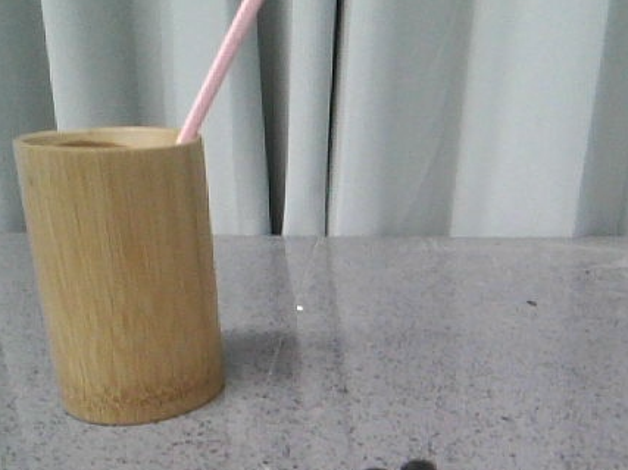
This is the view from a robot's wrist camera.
1. Please tell me how long the bamboo cylinder is. Measure in centimeters. No need to be exact. Just the number.
15
2. What distance separates the chopstick from the camera, in centimeters? No need to be exact. Just the number.
33
3. Estimate depth: the bamboo cylinder. Measure in centimeters. No need to be exact. Just the number.
31
